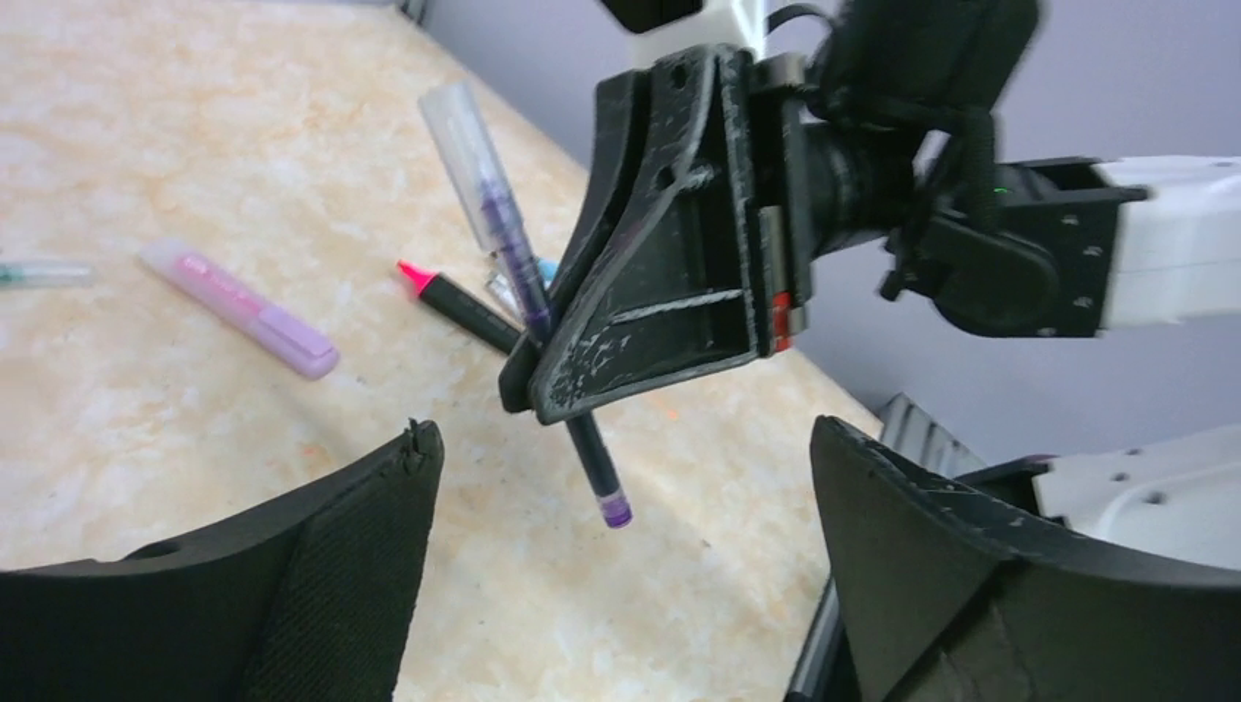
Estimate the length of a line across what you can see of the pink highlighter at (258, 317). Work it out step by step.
Real size ≈ 12.3 cm
Endpoints: (152, 243), (331, 368)
Size in pixels = sqrt((331 - 152)^2 + (368 - 243)^2) = 218 px
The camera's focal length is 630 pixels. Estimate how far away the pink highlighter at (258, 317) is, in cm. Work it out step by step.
Distance from the camera = focal length * real size / size in pixels = 630 * 12.3 / 218 = 35.5 cm
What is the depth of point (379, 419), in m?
0.357
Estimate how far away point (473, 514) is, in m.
0.346
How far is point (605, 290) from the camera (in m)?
0.188
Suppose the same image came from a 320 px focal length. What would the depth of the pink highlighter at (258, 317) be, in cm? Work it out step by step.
Distance from the camera = focal length * real size / size in pixels = 320 * 12.3 / 218 = 18.1 cm
